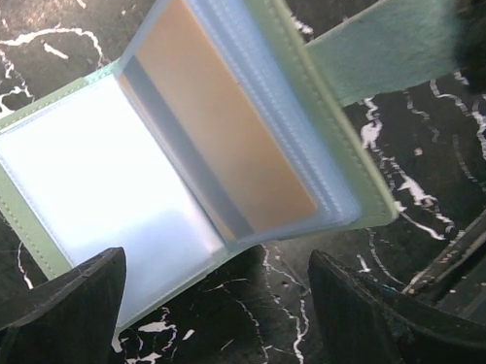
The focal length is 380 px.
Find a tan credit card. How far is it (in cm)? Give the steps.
Position in the image: (207, 115)
Endpoints: (146, 34), (275, 228)
Apparent size = √((275 - 146)² + (228 - 34)²) = 233 px
Real size ≈ 8.6 cm
Distance from the camera = focal length × real size / apparent size = 380 × 8.6 / 233 = 14.0 cm
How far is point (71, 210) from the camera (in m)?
0.157
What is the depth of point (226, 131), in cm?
13.5
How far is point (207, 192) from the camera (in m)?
0.161
